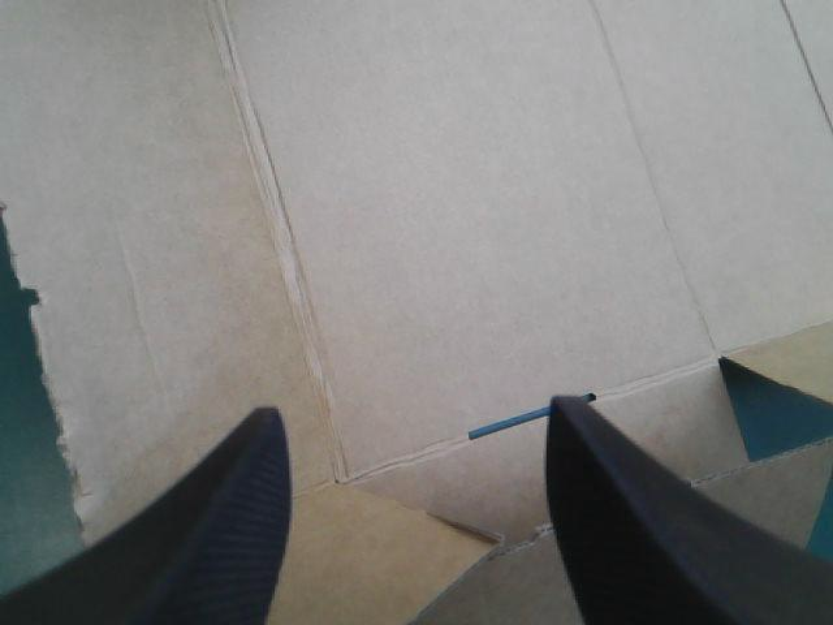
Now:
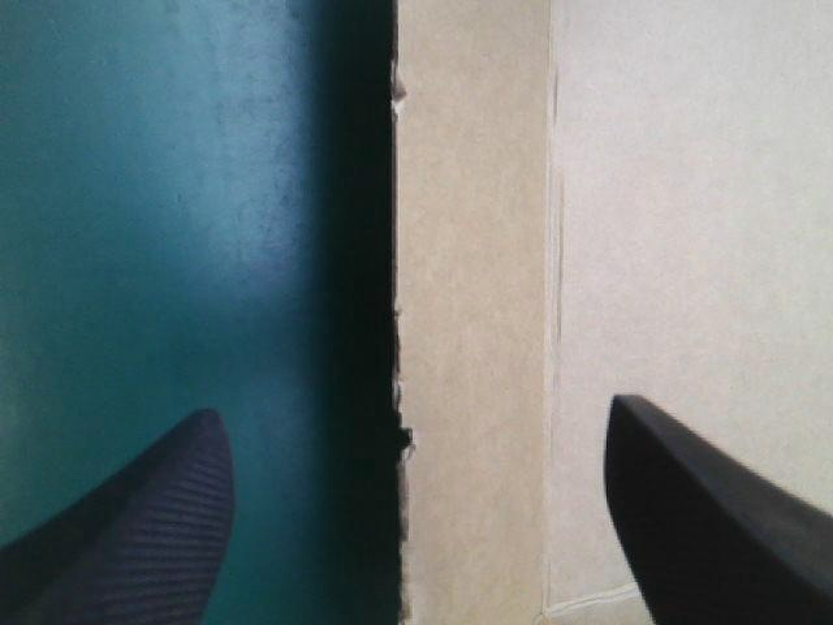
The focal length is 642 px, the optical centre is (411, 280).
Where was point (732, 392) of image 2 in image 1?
[493, 249]
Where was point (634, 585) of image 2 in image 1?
[439, 446]
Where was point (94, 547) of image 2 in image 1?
on the gripper
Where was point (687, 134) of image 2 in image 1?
[368, 44]
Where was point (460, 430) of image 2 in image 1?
[116, 296]
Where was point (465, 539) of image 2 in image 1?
[141, 383]
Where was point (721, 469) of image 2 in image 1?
on the gripper
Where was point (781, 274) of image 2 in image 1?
[512, 132]
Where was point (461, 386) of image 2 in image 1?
[113, 263]
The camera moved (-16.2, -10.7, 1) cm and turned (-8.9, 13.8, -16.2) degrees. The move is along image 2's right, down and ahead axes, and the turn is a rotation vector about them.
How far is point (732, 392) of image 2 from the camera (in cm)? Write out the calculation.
In image 1: (493, 249)
Lens distortion: small
Without the rotation = (493, 249) rotated by (8.9, -13.8, 16.2) degrees = (359, 151)
Disparity in x = 359 - 732 = -373 px
Pixels from centre = 359 - 411 = -52 px
Depth = (focal length · move right - pixels from centre · move ahead) / disparity = (642 · (-16.2) - (-52) · 1) / (-373) = (-10400.4 - (-52)) / (-373) = -10348.4 / (-373) = 27.7 cm
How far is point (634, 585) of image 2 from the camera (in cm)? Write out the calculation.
In image 1: (439, 446)
Lens distortion: small
Without the rotation = (439, 446) rotated by (8.9, -13.8, 16.2) degrees = (252, 326)
Disparity in x = 252 - 634 = -382 px
Pixels from centre = 252 - 411 = -159 px
Depth = (focal length · move right - pixels from centre · move ahead) / disparity = (642 · (-16.2) - (-159) · 1) / (-382) = (-10400.4 - (-159)) / (-382) = -10241.4 / (-382) = 26.8 cm
